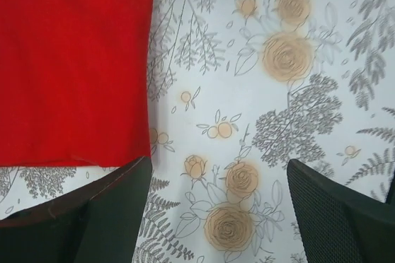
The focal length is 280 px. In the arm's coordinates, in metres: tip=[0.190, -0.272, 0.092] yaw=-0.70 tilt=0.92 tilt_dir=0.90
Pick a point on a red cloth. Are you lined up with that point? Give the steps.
Red cloth: at (69, 57)
Where the gripper would land, going straight down: (221, 156)
Offset right in the picture ≈ -0.119 m
Offset up in the picture ≈ 0.078 m
Picture right, in the arm's axes = (cos(yaw), sin(yaw)) = (cos(-0.70), sin(-0.70)) = (0.765, -0.644)
Picture up, in the arm's axes = (-sin(yaw), cos(yaw)) = (0.644, 0.765)
Move = offset right · picture right + offset up · picture up = -0.119 · (0.765, -0.644) + 0.078 · (0.644, 0.765) = (-0.041, 0.136) m
Target = tip + move = (0.190, -0.272) + (-0.041, 0.136) = (0.149, -0.136) m
Distance to move = √((-0.041)² + 0.136²) = 0.142 m
Lined up (within 0.02 m)? 0.142 ≥ 0.02, so no
